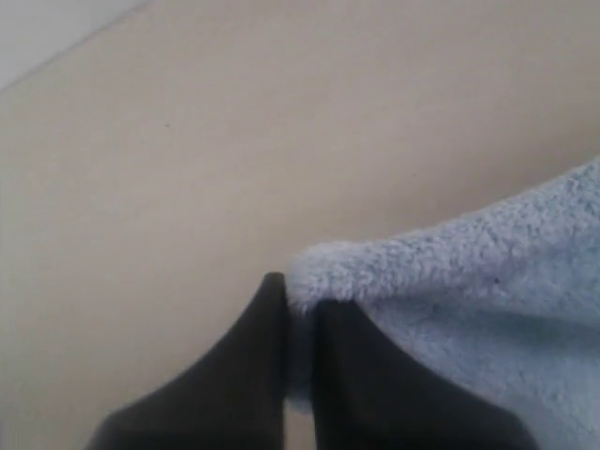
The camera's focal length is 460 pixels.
Prompt: From this vantage point, how far off is point (218, 114)?
Response: 42.5 centimetres

Prompt: Distance of point (185, 107) from the lens?
Response: 44.6 centimetres

Prompt: Camera distance of point (431, 116)?
Response: 33.3 centimetres

Prompt: Find the distance between point (364, 177) and the camera.
Response: 34.4 centimetres

Prompt: What's the camera's distance to point (323, 148)?
Response: 36.6 centimetres

Prompt: Report the depth value at point (240, 277).
Response: 37.4 centimetres

